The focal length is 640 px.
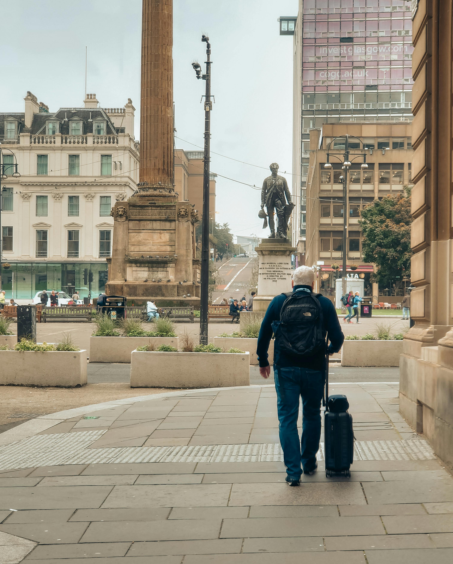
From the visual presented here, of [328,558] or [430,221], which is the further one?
[430,221]

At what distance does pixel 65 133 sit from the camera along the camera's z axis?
69.6 meters

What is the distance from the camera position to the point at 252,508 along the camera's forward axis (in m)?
4.82

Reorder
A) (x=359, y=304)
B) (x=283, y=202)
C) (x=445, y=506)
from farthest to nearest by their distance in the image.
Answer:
(x=359, y=304)
(x=283, y=202)
(x=445, y=506)

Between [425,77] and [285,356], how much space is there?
13.5 feet

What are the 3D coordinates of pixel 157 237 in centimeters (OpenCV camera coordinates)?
(-354, -231, 3316)

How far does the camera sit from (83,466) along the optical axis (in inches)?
243

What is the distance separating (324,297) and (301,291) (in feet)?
0.92

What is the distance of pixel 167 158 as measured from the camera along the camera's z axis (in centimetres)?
3278

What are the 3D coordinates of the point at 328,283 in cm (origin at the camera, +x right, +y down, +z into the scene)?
(1196, 17, 7531)

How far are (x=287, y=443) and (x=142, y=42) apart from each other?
99.9 feet

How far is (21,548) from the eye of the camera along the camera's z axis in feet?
13.8

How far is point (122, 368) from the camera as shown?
1491 cm

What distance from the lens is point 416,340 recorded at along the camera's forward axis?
778 centimetres

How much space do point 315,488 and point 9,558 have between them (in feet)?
7.92

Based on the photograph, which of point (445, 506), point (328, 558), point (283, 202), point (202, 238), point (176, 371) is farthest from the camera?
point (283, 202)

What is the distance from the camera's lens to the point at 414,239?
7930mm

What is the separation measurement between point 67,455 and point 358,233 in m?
68.3

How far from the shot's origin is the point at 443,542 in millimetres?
4020

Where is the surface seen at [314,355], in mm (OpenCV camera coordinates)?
(736, 617, 5410)

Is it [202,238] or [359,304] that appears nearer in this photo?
[202,238]

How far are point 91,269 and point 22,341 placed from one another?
5495cm

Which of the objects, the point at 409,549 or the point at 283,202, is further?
the point at 283,202
